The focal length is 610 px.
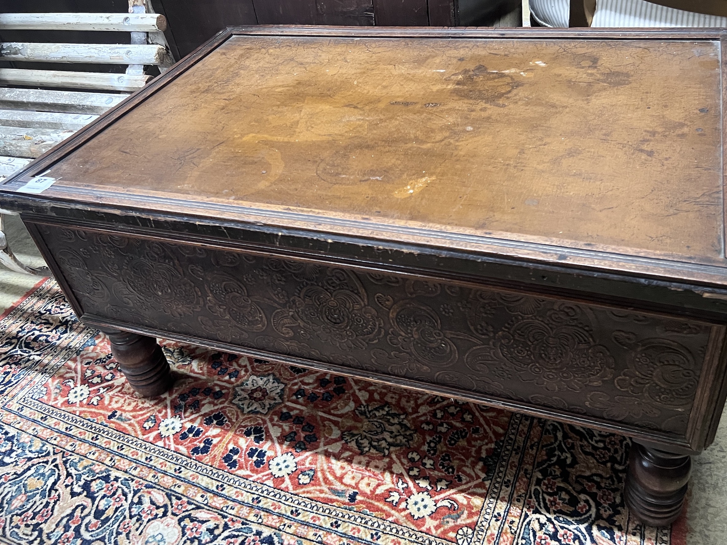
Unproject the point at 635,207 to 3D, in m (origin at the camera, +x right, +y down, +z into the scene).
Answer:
(0.44, -0.11, 0.99)

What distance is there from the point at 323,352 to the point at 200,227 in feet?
1.20

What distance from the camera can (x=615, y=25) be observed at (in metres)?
1.95

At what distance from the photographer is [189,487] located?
1.44 meters

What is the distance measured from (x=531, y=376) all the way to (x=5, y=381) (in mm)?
1528

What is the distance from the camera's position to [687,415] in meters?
1.01

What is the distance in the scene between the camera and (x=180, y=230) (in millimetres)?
1149

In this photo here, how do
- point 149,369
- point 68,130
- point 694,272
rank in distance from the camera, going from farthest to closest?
point 68,130 → point 149,369 → point 694,272

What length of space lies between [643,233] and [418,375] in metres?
0.50

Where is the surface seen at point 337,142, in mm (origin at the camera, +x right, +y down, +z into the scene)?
(-54, -273, 1290)

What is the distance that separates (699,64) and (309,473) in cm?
128

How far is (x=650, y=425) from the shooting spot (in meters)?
1.06

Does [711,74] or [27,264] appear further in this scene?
[27,264]

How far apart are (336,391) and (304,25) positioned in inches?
43.8

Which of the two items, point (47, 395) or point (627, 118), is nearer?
point (627, 118)

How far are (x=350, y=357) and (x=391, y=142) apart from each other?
450 millimetres

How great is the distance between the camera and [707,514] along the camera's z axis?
1.24 meters

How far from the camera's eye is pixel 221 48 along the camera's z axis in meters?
1.84

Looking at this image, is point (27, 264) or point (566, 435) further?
point (27, 264)

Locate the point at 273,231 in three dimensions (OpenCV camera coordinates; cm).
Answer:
(-16, -7, 107)

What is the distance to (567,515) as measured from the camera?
1.27 m

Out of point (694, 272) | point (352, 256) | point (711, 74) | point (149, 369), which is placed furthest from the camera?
point (149, 369)

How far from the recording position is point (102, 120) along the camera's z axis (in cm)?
151
